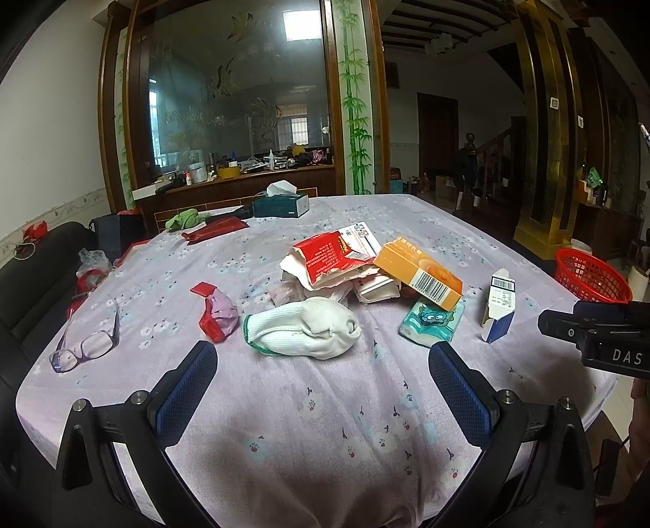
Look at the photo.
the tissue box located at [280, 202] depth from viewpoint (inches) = 26.5
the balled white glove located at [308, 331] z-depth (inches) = 8.3
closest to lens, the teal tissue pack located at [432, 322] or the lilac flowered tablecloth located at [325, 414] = lilac flowered tablecloth
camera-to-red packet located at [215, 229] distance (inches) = 23.7
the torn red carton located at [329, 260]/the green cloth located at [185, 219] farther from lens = green cloth
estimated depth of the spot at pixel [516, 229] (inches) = 70.5
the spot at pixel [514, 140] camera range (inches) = 91.5
